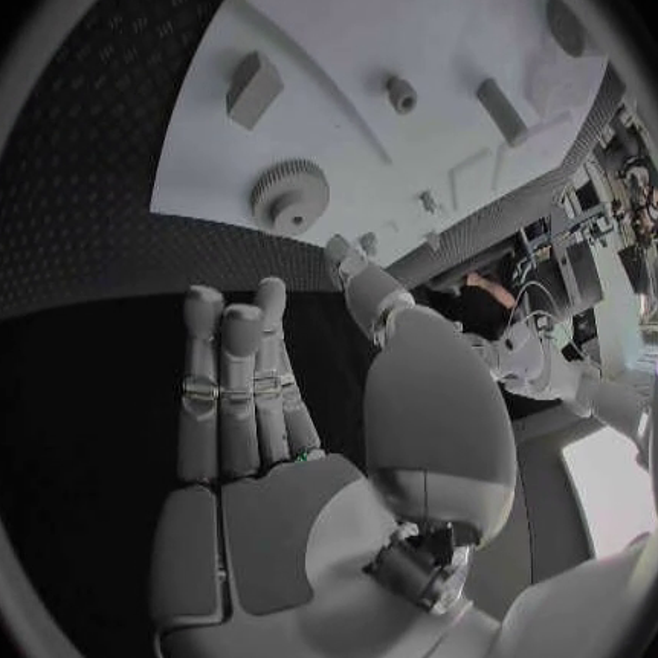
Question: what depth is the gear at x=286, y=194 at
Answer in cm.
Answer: 12.8 cm.

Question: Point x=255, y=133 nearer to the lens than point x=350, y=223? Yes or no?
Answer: Yes.

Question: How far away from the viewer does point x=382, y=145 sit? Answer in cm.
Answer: 12.9 cm.

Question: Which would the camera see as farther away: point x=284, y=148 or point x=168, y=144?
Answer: Point x=284, y=148.

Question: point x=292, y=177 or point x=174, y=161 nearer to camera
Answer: Point x=174, y=161.

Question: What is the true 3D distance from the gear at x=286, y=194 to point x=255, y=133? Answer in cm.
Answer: 4.1 cm.

